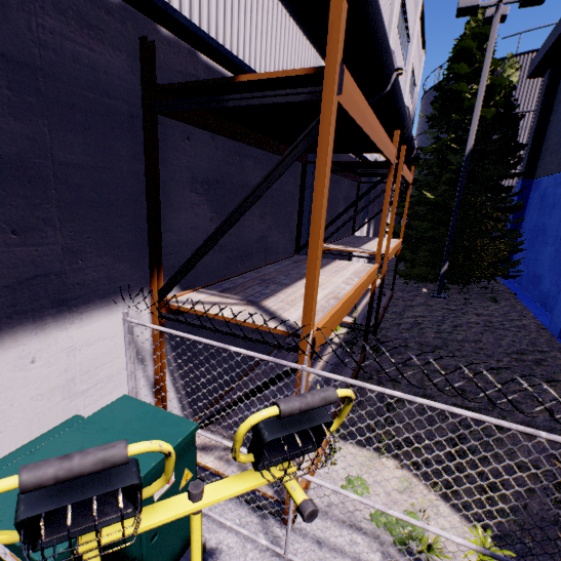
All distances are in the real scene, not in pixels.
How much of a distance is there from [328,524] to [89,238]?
390 centimetres

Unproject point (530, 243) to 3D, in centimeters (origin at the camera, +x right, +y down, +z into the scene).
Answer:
(1149, -167, 1578)

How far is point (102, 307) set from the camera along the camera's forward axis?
3.11 meters

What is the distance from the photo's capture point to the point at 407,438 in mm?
5098

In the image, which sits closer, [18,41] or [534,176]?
[18,41]

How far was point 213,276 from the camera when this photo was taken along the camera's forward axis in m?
4.82

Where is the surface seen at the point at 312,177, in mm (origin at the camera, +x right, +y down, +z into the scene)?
(700, -2316, 7599)

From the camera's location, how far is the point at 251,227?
5.67 metres

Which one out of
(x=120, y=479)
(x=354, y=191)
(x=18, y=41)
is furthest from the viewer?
(x=354, y=191)

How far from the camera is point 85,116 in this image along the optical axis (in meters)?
2.72

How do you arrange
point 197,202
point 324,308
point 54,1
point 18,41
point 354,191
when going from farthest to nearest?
1. point 354,191
2. point 197,202
3. point 324,308
4. point 54,1
5. point 18,41

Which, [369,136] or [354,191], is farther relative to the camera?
[354,191]

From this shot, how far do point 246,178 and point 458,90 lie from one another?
49.3ft

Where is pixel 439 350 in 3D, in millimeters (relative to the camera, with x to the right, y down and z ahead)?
(4002, 1782, 8448)

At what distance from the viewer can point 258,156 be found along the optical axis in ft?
18.1

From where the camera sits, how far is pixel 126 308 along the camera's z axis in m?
3.39

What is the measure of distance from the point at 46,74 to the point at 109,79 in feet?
1.87

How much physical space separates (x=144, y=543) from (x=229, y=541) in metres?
1.32

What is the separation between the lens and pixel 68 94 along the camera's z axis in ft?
8.41

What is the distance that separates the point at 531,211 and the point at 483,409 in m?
14.7

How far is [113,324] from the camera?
128 inches

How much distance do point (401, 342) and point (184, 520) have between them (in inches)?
285

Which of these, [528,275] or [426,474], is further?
[528,275]
